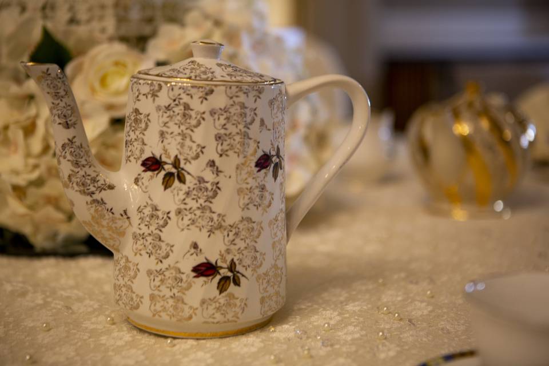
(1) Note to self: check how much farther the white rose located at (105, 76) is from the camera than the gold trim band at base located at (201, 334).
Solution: The white rose located at (105, 76) is farther by 149 mm.
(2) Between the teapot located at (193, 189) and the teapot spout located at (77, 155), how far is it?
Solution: Around 78 mm.
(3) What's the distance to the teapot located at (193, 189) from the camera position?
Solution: 564 mm.
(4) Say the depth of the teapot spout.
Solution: The depth is 580 mm.
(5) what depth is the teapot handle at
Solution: The camera is 632 mm from the teapot handle.
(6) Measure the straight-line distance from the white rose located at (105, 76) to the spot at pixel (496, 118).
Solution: Straight line: 381 mm.
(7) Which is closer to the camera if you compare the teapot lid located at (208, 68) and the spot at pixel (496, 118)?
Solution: The teapot lid located at (208, 68) is closer.
